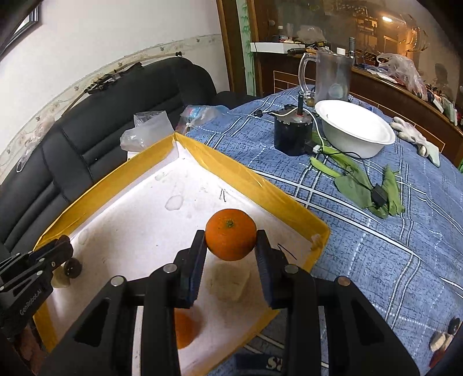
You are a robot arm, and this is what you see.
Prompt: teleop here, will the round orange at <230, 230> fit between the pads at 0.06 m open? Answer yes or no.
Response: Yes

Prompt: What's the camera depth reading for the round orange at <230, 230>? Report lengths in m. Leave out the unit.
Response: 0.102

